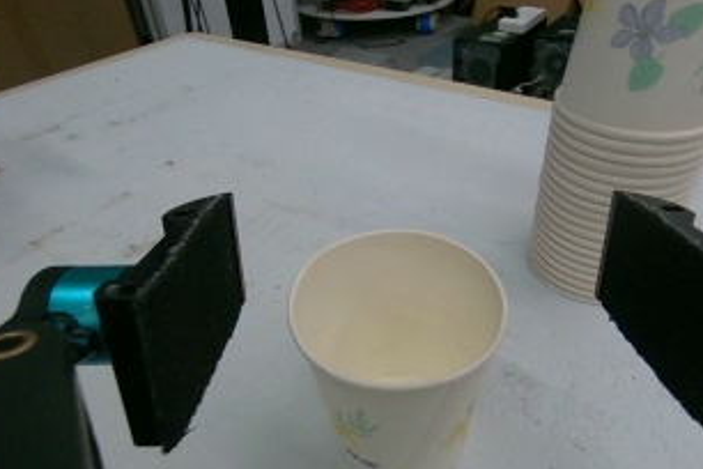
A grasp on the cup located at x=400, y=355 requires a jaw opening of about 6 cm.
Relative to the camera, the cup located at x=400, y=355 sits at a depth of 21 cm.
